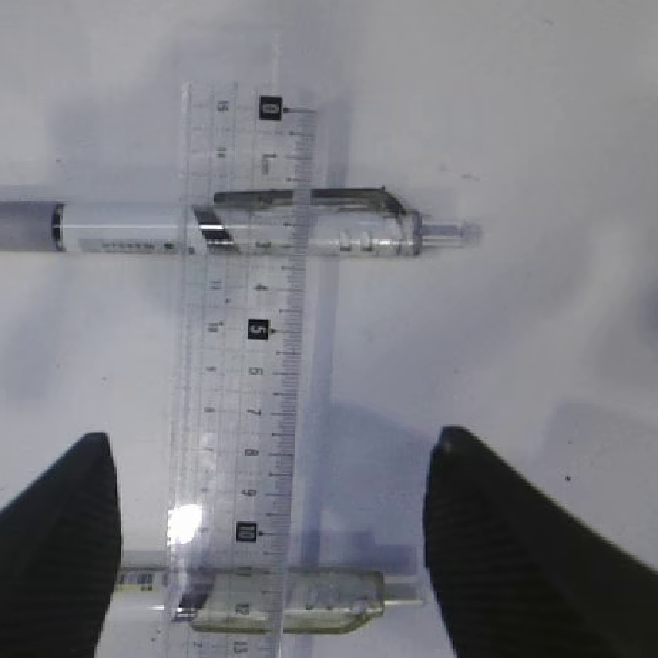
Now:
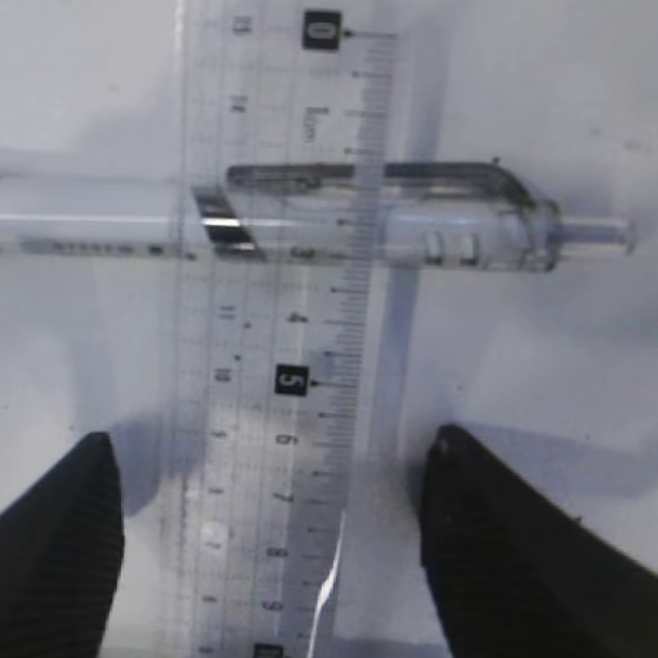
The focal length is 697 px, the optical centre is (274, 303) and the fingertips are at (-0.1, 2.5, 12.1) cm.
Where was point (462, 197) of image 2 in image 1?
[362, 209]
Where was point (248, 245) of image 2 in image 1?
[228, 241]
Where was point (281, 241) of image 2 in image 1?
[249, 238]
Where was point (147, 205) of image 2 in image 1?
[163, 217]
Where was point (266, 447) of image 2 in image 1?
[242, 377]
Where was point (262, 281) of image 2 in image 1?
[238, 264]
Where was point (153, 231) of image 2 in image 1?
[167, 233]
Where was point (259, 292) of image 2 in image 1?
[236, 271]
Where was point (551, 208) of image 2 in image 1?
[416, 215]
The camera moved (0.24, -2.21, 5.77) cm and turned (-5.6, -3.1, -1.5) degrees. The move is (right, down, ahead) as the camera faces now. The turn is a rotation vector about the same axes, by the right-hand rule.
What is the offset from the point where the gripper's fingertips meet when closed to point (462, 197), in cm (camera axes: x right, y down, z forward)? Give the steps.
Same point in image 1: (362, 209)
Lens distortion: small
With the camera's turn undone = (362, 209) rotated by (5.6, 3.1, 1.5) degrees = (406, 140)
Shift in y = 140 - 197 = -57 px
Pixels from centre = 140 - 303 = -163 px
Depth = (focal length · move down - pixels from centre · move ahead) / shift = (697 · (-2.21) - (-163) · 5.77) / (-57) = (-1540.37 - (-940.51)) / (-57) = -599.86 / (-57) = 10.5 cm
Right of the camera = (x - centre x) · depth / focal length = (462 - 274) · 10.5 / 697 = 2.8 cm
Down from the camera = (y - centre y) · depth / focal length = (197 - 303) · 10.5 / 697 = -1.6 cm
From the fingertips = (right, down, depth) - fingertips = (2.8, -1.6, 10.5) - (-0.1, 2.5, 12.1) = (2.9, -4.1, -1.6) cm
Between the fingers? no
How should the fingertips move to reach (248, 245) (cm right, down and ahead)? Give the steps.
Same point in image 1: (228, 241)
Lens distortion: small
With the camera's turn undone = (228, 241) rotated by (5.6, 3.1, 1.5) degrees = (268, 171)
Shift in y = 171 - 245 = -74 px
Pixels from centre = 171 - 303 = -132 px
Depth = (focal length · move down - pixels from centre · move ahead) / shift = (697 · (-2.21) - (-132) · 5.77) / (-74) = (-1540.37 - (-761.64)) / (-74) = -778.73 / (-74) = 10.5 cm
Right of the camera = (x - centre x) · depth / focal length = (248 - 274) · 10.5 / 697 = -0.4 cm
Down from the camera = (y - centre y) · depth / focal length = (245 - 303) · 10.5 / 697 = -0.9 cm
From the fingertips = (right, down, depth) - fingertips = (-0.4, -0.9, 10.5) - (-0.1, 2.5, 12.1) = (-0.3, -3.4, -1.6) cm
Between the fingers? no
